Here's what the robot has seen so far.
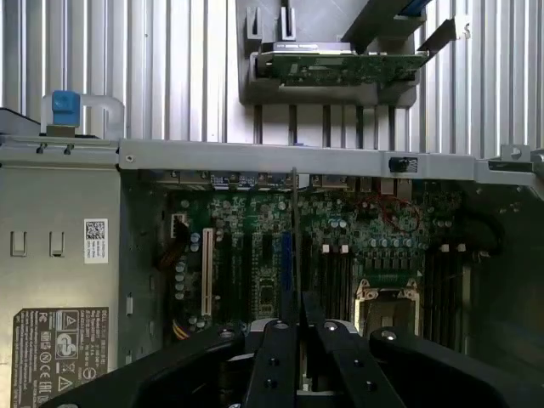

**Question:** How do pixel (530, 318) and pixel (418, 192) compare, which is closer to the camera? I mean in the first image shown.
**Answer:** pixel (530, 318)

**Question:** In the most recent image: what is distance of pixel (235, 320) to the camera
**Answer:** Estimated at 350 mm.

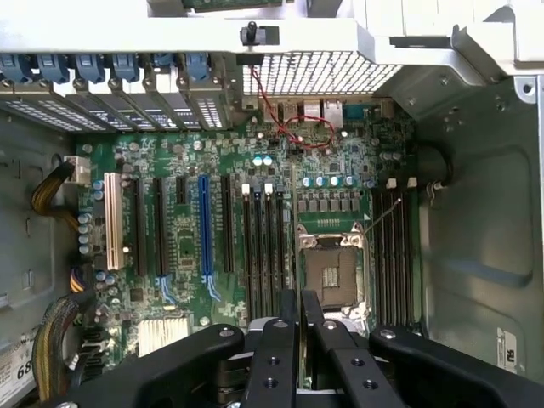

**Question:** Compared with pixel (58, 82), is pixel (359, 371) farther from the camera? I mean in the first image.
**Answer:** Nope.

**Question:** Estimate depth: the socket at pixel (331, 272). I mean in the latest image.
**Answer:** I'd estimate 324 mm.

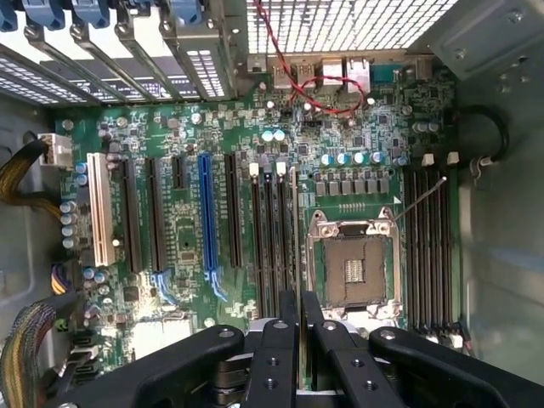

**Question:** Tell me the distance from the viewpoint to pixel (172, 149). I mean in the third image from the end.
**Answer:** Close to 193 mm.

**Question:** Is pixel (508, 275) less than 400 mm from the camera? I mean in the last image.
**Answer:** Yep.

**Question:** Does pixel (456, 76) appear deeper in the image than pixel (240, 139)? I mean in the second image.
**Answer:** Nope.

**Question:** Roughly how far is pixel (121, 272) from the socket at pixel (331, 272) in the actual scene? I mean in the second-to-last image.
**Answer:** About 199 mm apart.

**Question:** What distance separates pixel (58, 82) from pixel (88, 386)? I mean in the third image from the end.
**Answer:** About 361 mm.

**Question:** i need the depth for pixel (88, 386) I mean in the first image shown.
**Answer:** Depth: 75 mm.

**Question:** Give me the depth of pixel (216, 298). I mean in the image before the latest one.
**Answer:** Its depth is about 299 mm.

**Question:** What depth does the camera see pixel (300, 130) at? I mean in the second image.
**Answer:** Roughly 322 mm.

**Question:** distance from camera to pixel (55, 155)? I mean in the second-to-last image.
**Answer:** The depth is 288 mm.

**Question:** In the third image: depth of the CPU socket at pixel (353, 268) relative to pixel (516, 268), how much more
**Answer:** I'd say 55 mm.

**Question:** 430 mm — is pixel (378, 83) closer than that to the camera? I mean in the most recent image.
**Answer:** Yep.

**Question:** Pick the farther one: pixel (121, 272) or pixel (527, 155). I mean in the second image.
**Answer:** That's pixel (121, 272).

